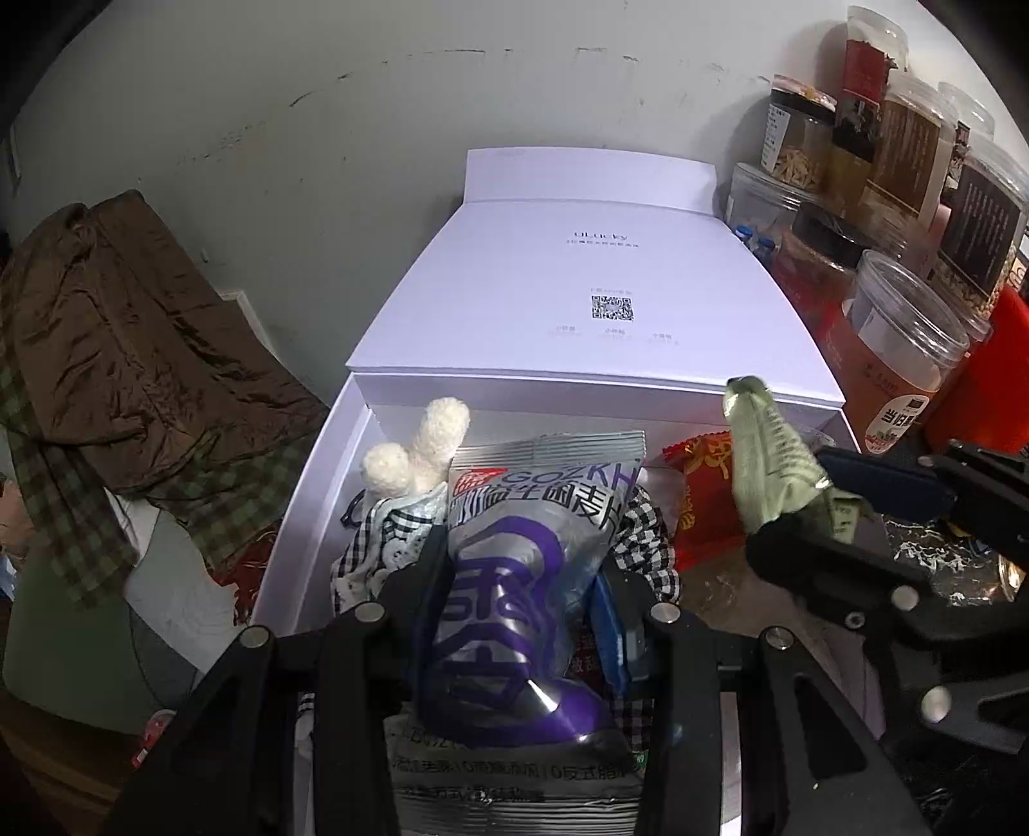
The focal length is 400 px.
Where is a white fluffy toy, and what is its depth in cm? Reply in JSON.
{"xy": [394, 471], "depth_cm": 11.6}
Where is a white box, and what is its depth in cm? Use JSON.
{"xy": [491, 320], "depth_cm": 16.8}
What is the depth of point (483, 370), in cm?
14.9
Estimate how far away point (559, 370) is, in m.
0.146
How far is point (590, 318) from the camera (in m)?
0.165
